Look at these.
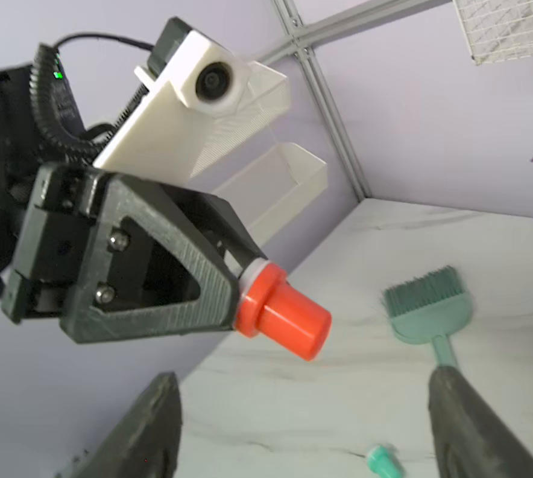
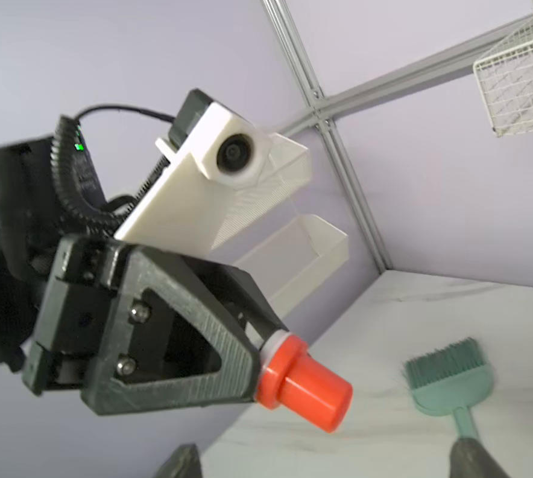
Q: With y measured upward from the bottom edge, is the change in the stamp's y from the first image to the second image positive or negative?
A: Negative
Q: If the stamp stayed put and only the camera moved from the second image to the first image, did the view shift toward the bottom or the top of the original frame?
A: The bottom
